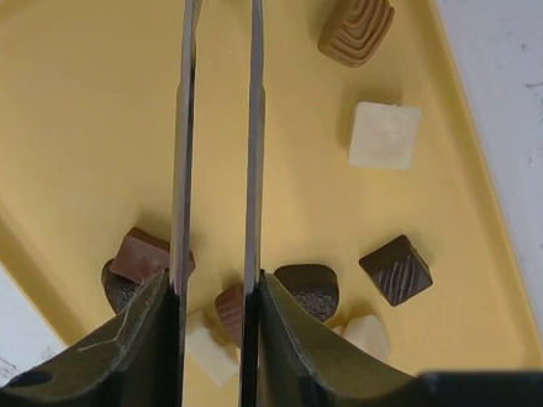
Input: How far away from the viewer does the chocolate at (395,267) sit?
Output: Close to 0.230 meters.
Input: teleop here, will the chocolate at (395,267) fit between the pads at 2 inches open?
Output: Yes.
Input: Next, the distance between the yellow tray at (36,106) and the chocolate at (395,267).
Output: Just about 0.181 meters.
